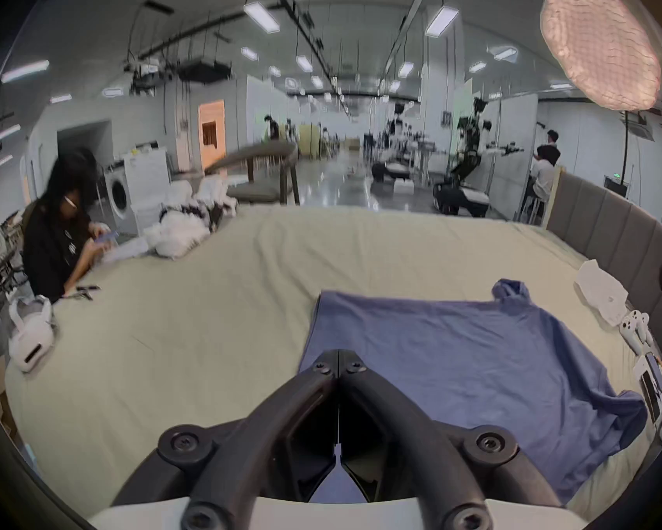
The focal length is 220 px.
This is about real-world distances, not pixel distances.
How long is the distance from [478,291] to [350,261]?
31.3 centimetres

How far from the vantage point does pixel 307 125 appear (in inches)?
244.49

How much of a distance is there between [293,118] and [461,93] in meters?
5.20

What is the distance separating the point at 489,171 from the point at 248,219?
143.07 inches

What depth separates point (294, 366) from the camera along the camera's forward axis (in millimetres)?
288

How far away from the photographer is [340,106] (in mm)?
5975

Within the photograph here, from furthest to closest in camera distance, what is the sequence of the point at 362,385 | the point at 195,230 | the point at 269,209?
the point at 269,209 > the point at 195,230 > the point at 362,385

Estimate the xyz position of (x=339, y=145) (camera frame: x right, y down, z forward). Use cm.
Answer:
(27.6, -394.0, 661.9)

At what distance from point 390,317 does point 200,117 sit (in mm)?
7989

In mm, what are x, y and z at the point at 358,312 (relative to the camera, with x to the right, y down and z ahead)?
(48, 84, 381)

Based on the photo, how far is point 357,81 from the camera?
18.584 feet

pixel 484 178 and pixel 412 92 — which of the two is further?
pixel 412 92

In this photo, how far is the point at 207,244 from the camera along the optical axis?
0.60 meters

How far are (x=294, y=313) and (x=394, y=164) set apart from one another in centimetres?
400.2

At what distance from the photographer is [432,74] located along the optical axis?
147.96 inches

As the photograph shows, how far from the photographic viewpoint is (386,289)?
44.2 cm

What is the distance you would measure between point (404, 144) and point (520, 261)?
3664mm

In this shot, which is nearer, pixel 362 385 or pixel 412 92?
pixel 362 385

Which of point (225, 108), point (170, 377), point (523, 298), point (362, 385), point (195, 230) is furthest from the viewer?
point (225, 108)

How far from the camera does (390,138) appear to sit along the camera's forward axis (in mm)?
3403

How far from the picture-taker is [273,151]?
1.47m

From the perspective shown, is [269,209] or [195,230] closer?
[195,230]

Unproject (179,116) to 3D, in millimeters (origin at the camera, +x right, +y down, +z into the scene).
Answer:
(-4776, -4540, 4740)
